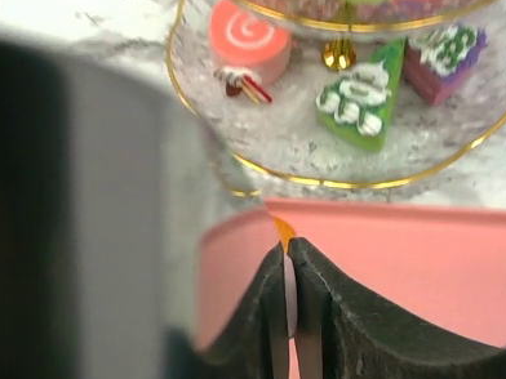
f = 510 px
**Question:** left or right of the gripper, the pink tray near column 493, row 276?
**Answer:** Right.

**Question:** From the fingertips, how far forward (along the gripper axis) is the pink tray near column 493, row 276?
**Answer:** ~6.7 cm.

